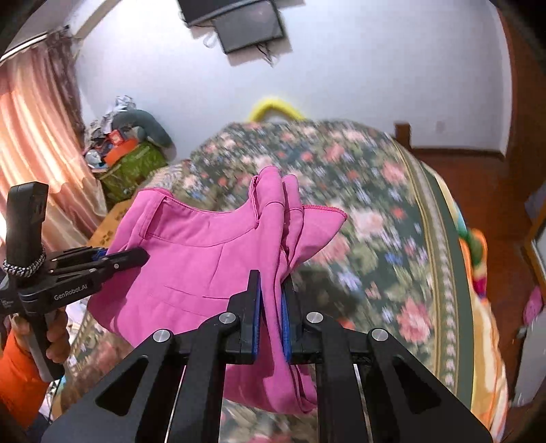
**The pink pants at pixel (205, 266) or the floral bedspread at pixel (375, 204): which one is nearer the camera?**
the pink pants

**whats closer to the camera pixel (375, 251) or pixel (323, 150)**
pixel (375, 251)

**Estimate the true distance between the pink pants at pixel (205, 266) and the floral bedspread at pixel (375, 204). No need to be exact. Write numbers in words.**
twenty-eight centimetres

